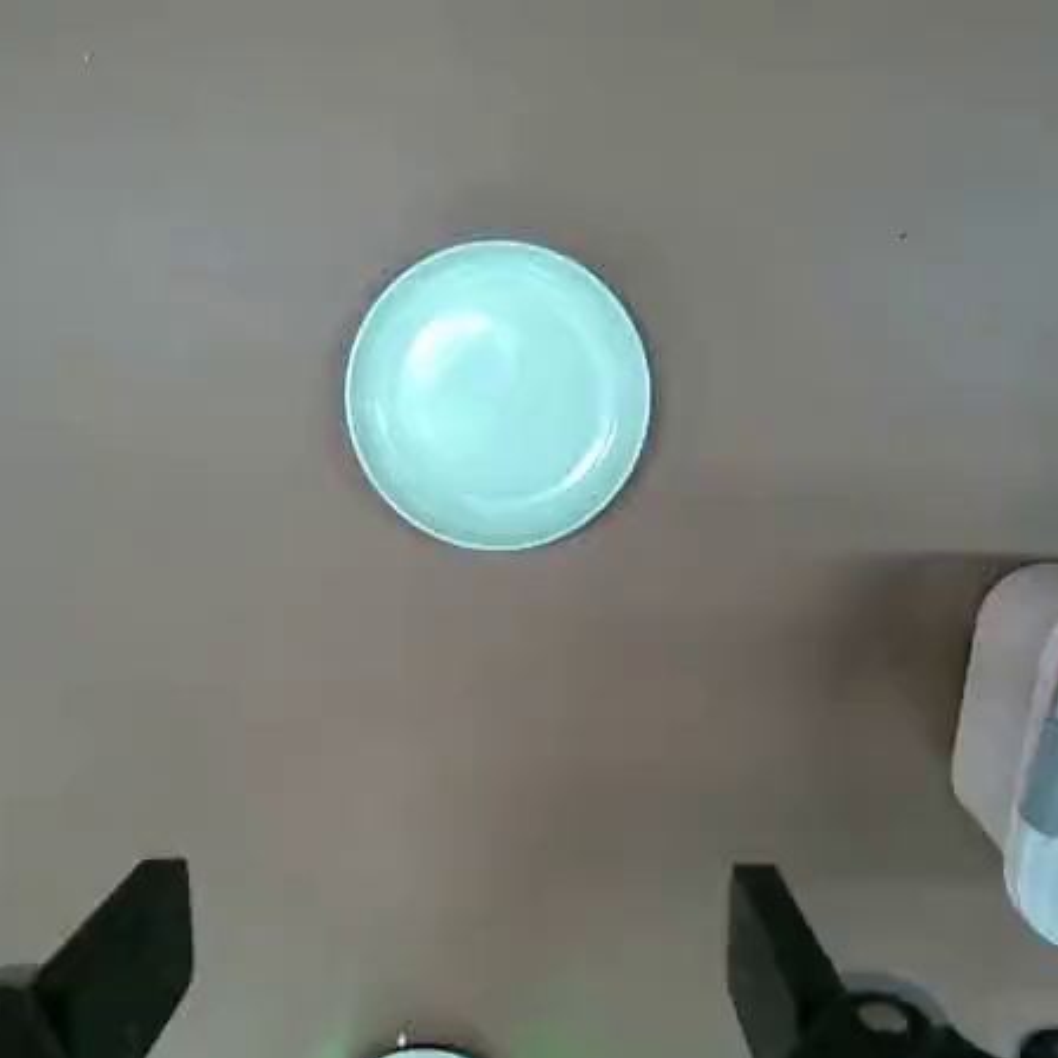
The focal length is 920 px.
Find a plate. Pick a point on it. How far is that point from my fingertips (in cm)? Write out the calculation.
Where the fingertips would meet: at (465, 877), depth ≈ 15.6 cm
Plate: at (497, 364), depth ≈ 60.9 cm
Forward = object depth - fingertip depth = 60.9 - 15.6 = 45.3 cm
Right of the fingertips ≈ -0.3 cm
Down from the fingertips ≈ -19.4 cm
Total distance = √(forward² + right² + down²) = √(45.3² + (-0.3)² + (-19.4)²) = 49.3 cm
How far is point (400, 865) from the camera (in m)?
0.700
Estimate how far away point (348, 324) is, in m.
0.613
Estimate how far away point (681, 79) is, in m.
0.579
